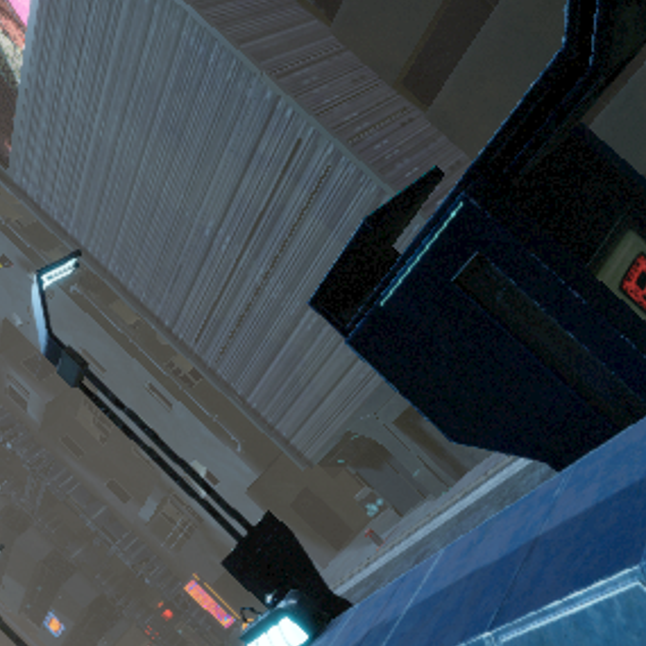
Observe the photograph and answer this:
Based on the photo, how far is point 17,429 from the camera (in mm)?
31189

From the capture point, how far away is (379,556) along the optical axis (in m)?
19.3

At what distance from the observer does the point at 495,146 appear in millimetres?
4117

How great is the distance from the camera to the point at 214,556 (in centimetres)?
3037

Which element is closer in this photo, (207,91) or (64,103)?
(207,91)

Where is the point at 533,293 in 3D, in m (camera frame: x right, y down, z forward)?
(1.21, -0.17, 4.07)

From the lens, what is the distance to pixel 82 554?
111 ft

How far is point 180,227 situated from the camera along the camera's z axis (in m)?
18.8

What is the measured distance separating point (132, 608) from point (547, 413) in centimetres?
3288

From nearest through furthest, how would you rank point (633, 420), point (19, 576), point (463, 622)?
point (463, 622), point (633, 420), point (19, 576)

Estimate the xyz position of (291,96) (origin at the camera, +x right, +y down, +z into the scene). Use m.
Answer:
(-0.59, -4.52, 14.69)

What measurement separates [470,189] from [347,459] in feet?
56.5

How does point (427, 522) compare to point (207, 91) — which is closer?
point (207, 91)

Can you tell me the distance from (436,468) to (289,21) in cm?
1104

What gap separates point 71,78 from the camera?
722 inches

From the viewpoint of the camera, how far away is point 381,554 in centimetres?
1918

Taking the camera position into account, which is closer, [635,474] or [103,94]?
[635,474]

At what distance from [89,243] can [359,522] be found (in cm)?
1429

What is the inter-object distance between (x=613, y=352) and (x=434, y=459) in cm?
1422

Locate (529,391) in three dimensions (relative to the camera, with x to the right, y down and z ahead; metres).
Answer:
(1.29, 0.43, 4.43)

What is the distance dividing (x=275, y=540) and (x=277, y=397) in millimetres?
12234

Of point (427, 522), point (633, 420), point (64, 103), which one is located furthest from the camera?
point (64, 103)

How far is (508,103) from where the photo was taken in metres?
15.4
